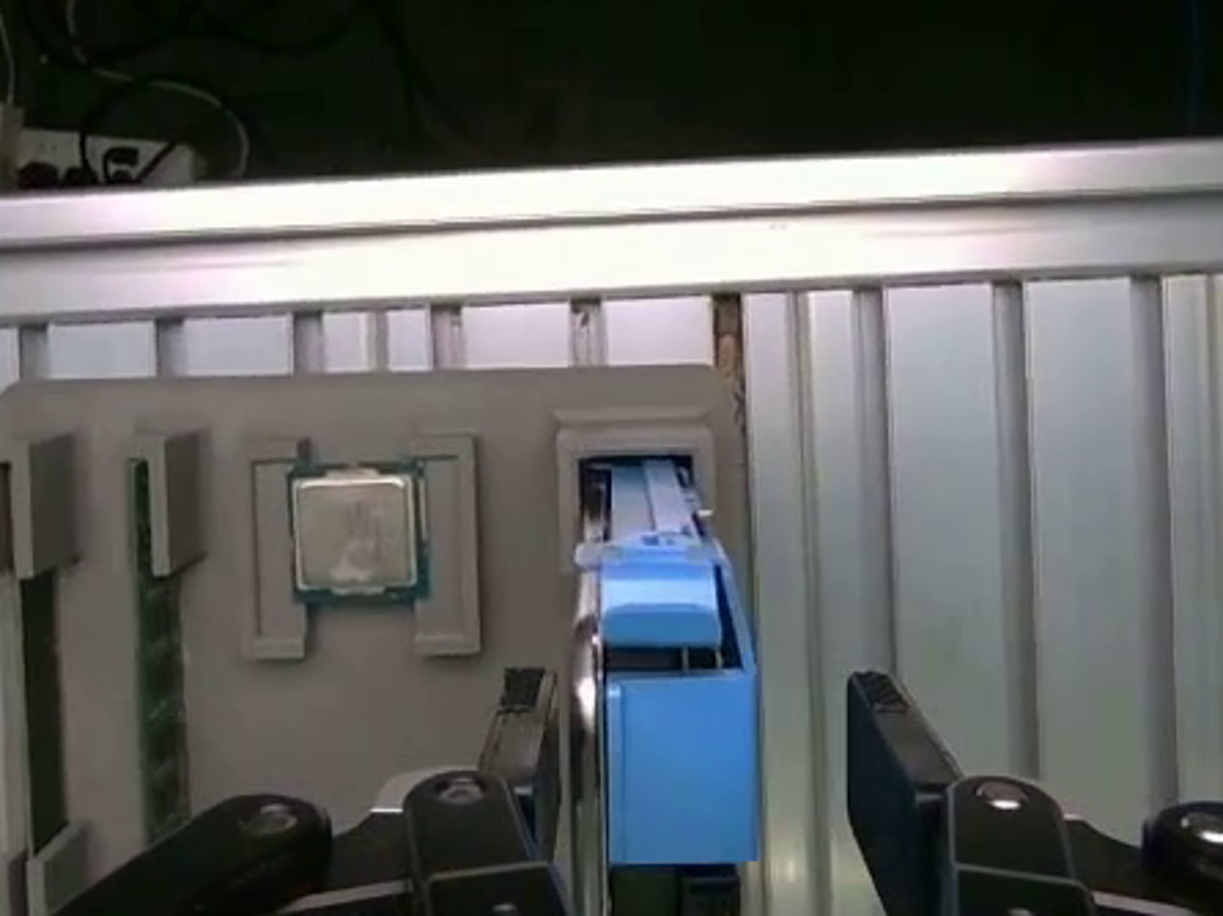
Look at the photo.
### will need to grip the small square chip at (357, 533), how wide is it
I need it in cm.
3.4 centimetres

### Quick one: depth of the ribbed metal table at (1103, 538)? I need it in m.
0.310 metres

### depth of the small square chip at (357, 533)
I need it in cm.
28.9 centimetres

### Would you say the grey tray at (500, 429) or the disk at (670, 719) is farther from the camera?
the grey tray

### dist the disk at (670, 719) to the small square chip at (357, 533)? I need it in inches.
6.3 inches

